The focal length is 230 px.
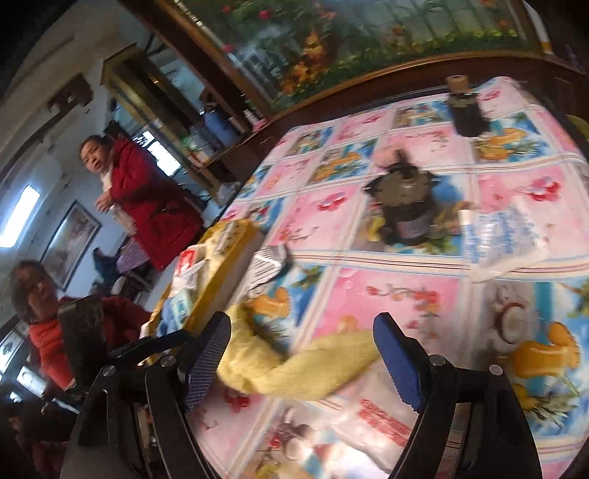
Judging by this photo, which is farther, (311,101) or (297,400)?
(311,101)

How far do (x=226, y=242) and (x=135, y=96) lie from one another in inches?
91.91

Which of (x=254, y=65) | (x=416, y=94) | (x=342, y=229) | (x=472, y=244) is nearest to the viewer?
(x=472, y=244)

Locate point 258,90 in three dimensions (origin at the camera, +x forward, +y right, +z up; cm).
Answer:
(123.9, -28.8, 111.3)

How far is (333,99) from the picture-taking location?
3.502 ft

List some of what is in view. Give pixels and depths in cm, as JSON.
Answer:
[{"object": "patterned tablecloth", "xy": [398, 294], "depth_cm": 18.8}, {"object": "yellow towel", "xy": [290, 372], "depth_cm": 16.0}]

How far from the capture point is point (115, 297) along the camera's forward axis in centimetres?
65.9

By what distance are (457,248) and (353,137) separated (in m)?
0.353

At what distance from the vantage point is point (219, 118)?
4.855 ft

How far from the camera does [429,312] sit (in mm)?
161

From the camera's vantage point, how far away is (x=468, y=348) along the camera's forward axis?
0.403 ft

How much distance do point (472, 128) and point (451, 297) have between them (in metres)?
0.266

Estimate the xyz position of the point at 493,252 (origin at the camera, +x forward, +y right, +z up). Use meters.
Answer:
(0.137, 0.161, 0.001)

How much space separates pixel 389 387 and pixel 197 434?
24.4 cm

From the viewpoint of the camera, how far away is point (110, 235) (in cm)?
347.6

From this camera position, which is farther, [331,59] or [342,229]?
[331,59]

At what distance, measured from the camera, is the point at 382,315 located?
10.3 cm

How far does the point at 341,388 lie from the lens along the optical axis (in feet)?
0.537
